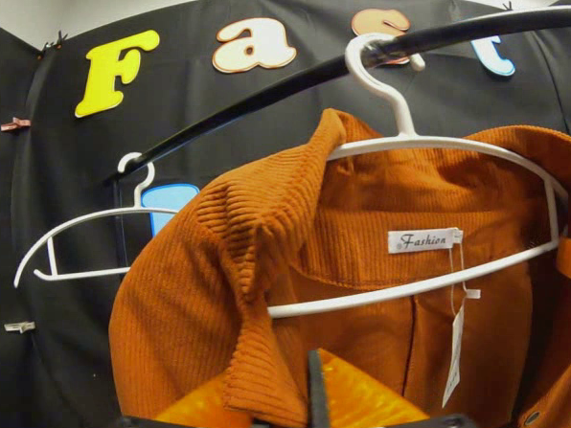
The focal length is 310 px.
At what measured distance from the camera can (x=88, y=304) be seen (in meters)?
0.731

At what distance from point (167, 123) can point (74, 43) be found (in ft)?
2.178

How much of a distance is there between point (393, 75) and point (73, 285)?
3.868 ft

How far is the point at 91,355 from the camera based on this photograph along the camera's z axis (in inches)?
28.05

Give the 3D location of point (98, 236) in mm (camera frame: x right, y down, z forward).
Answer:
(-525, 75, 743)

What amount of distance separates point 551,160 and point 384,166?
14.2cm

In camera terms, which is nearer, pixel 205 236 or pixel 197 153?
pixel 205 236

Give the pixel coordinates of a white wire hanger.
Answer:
(415, 141)

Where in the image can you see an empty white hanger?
(81, 229)

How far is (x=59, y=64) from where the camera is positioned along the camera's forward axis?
2.521 ft

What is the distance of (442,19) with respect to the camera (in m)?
0.788

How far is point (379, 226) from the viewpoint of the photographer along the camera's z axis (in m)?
0.185

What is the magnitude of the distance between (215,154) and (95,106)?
0.454 meters

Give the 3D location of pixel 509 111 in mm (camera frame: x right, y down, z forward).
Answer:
(712, -368, 734)

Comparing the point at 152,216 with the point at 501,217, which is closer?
the point at 501,217

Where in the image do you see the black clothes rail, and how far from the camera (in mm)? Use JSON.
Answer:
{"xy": [492, 25], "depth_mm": 128}

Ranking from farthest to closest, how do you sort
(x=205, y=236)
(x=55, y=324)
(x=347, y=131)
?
(x=55, y=324) > (x=347, y=131) > (x=205, y=236)

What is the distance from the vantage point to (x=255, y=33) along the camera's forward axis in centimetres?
78.9

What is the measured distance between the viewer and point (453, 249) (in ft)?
0.616

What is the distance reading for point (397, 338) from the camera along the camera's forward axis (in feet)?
0.602
